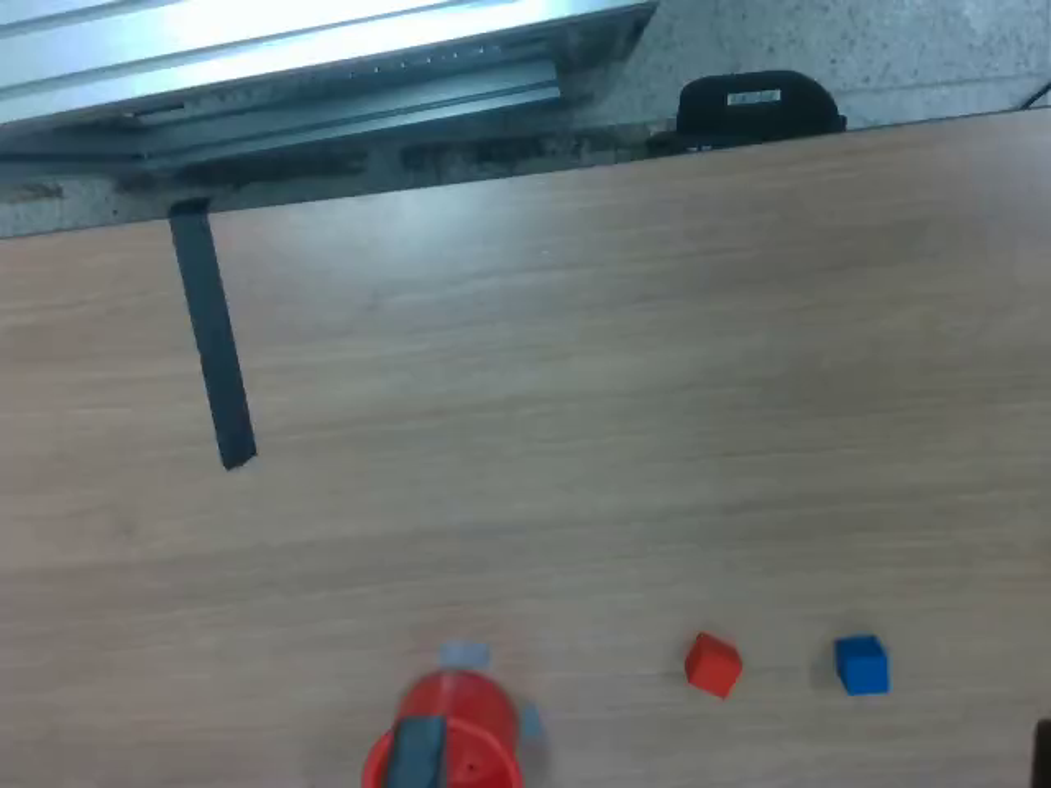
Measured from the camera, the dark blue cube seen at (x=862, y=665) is 61.5 centimetres away.
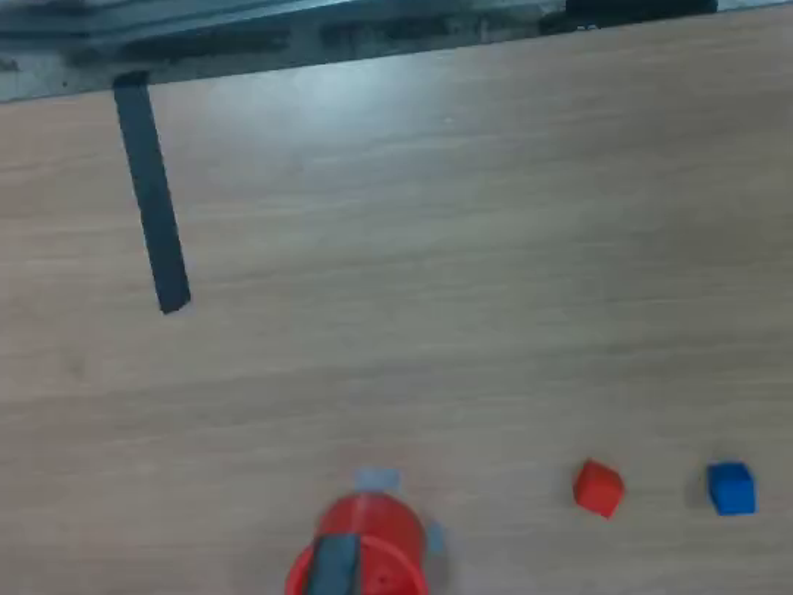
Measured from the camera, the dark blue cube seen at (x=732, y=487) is 61.4 centimetres away.
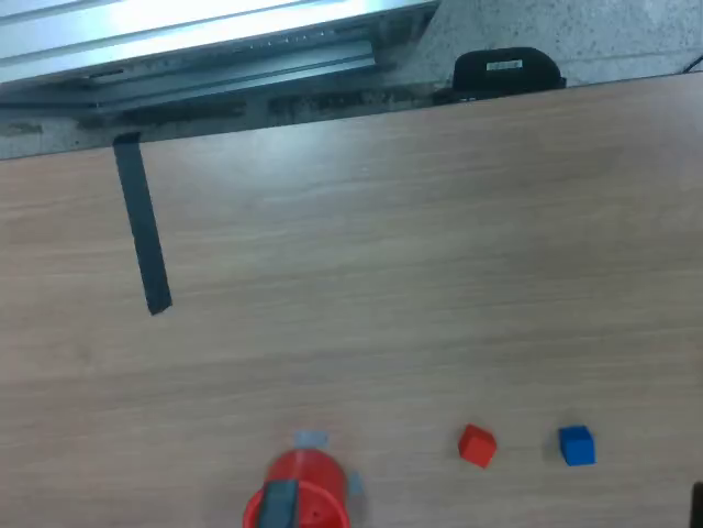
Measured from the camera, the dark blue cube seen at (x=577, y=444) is 61.5 centimetres away.
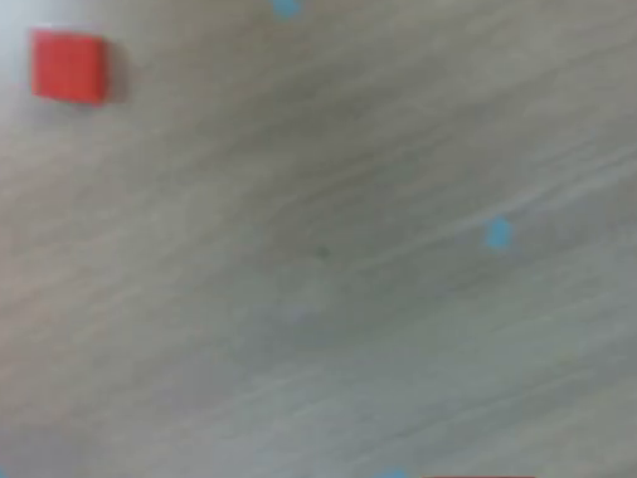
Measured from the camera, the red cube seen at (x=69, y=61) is 31.1 centimetres away.
